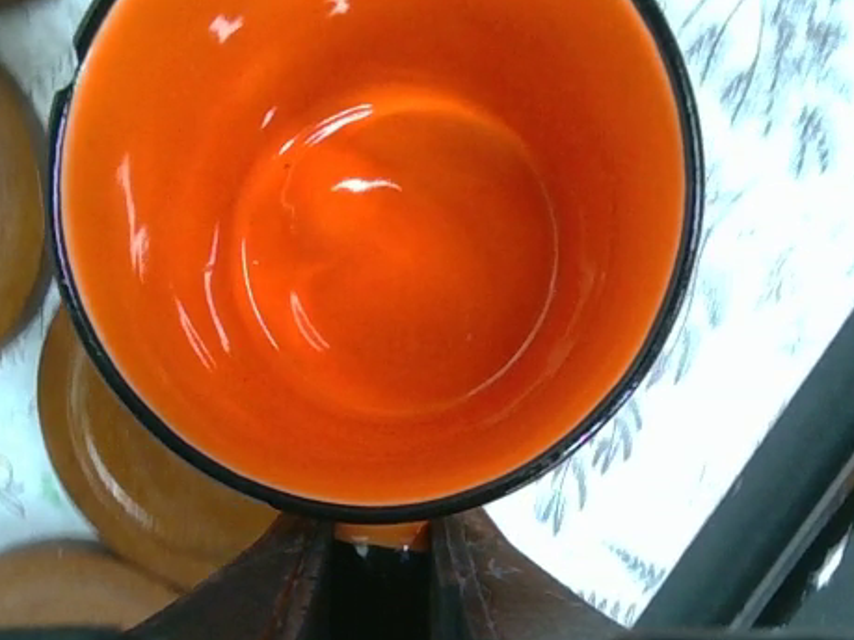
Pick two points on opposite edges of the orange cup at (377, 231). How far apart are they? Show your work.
Physical size ≈ 8.1 cm
Edges: (53, 231), (698, 231)
Apparent size = 698 − 53 = 645 px
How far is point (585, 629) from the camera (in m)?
0.08
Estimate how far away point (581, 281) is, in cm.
12.2
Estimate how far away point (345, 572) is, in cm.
11.0
